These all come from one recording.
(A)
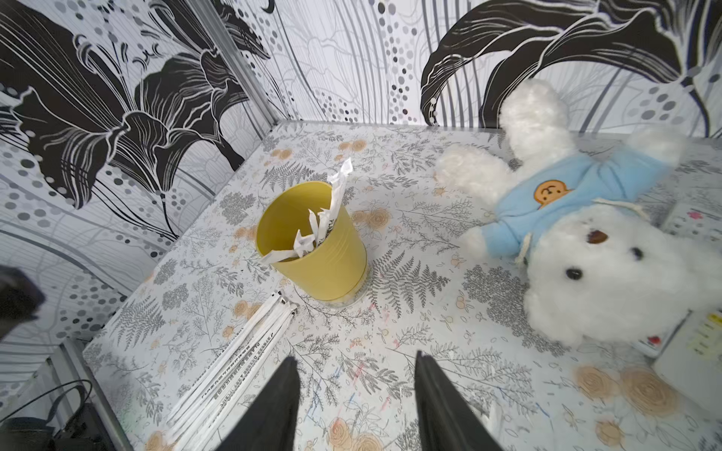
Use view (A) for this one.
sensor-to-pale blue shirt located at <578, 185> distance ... 27 cm
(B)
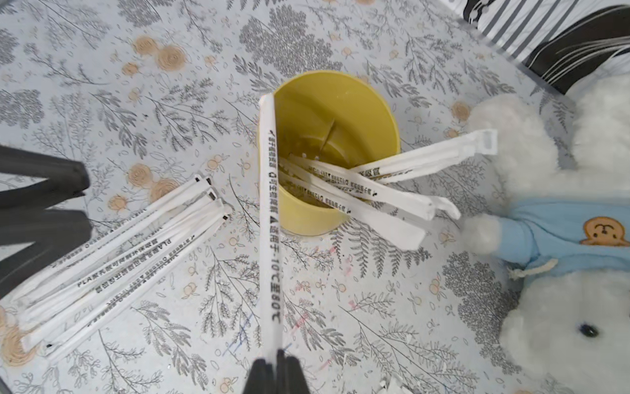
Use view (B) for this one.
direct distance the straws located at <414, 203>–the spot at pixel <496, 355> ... 29 cm
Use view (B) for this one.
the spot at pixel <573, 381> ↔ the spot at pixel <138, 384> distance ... 42 cm
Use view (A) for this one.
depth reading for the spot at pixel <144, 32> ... 56 cm
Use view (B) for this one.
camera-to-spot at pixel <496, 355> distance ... 41 cm
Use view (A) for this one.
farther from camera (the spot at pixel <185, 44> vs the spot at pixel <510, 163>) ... the spot at pixel <185, 44>
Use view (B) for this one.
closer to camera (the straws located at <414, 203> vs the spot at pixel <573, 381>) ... the straws located at <414, 203>
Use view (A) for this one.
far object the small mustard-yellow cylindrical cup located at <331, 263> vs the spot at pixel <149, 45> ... the spot at pixel <149, 45>
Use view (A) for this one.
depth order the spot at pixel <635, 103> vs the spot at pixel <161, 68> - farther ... the spot at pixel <161, 68>
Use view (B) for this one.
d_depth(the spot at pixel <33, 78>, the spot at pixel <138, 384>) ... 6 cm
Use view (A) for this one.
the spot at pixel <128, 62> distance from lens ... 55 cm
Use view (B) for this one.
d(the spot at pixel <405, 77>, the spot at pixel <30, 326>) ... 53 cm
